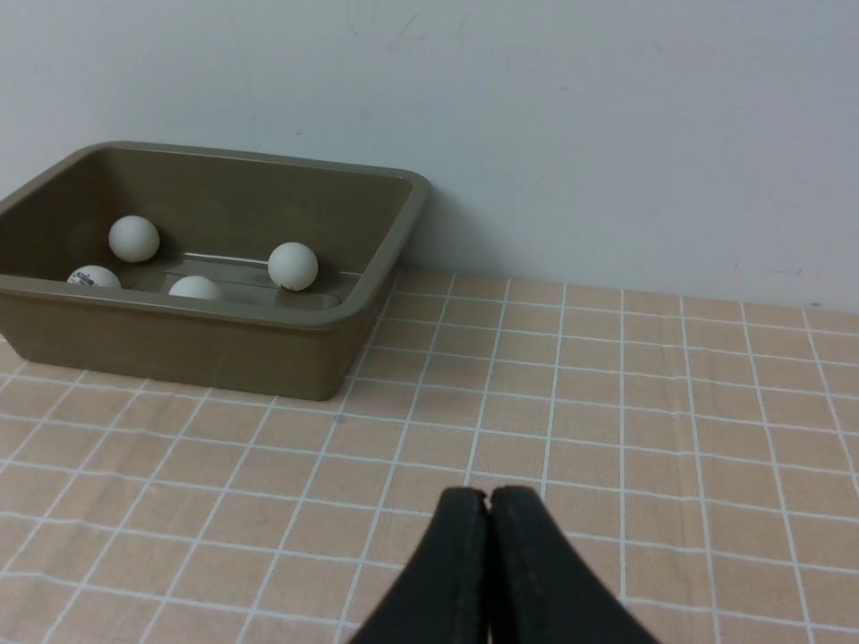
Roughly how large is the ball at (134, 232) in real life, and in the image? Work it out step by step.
Actual span: about 3.9 cm
Edges: (134, 216), (134, 262)
Apparent span = 262 - 216 = 46 px
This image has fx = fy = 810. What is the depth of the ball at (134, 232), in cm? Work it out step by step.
Depth = focal length * actual span / apparent span = 810 * 3.9 / 46 = 68.7 cm
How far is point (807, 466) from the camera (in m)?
0.521
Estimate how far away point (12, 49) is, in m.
0.667
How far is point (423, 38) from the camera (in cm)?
60.0
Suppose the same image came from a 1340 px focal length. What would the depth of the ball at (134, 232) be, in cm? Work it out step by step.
Depth = focal length * actual span / apparent span = 1340 * 3.9 / 46 = 113.6 cm
